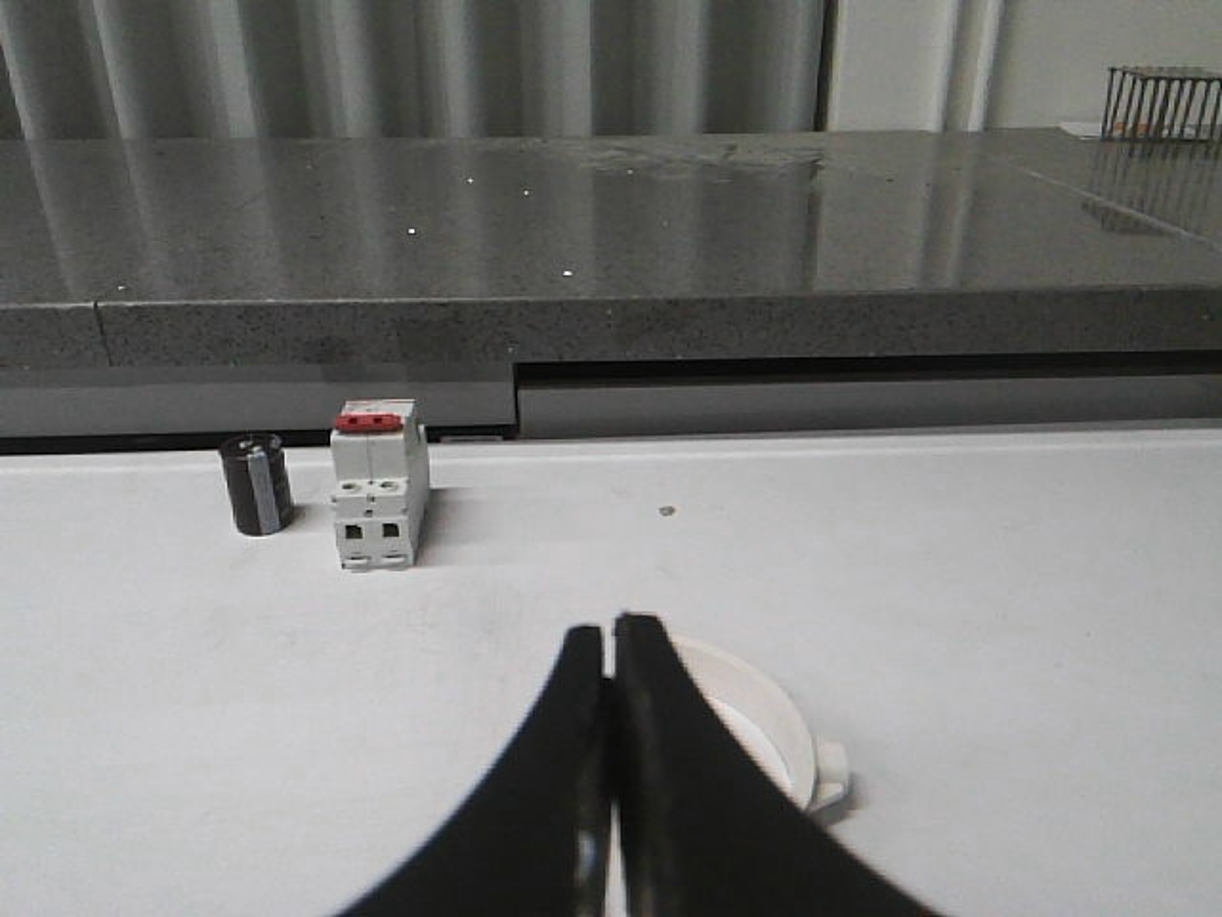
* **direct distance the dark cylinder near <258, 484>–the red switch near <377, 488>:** 7.4 centimetres.
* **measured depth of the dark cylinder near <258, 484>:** 48.0 centimetres.
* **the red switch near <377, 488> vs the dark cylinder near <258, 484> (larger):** The red switch.
